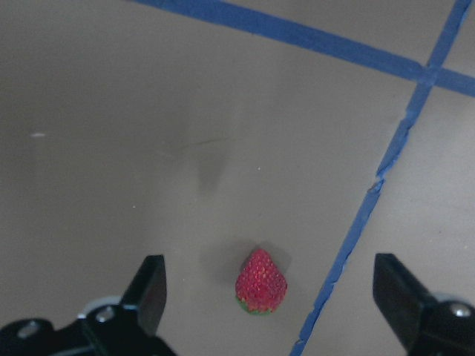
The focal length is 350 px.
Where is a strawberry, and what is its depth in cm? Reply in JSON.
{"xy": [261, 285], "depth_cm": 20.9}
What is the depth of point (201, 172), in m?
0.19
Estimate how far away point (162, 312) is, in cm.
13.9
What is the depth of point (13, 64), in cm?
15.1
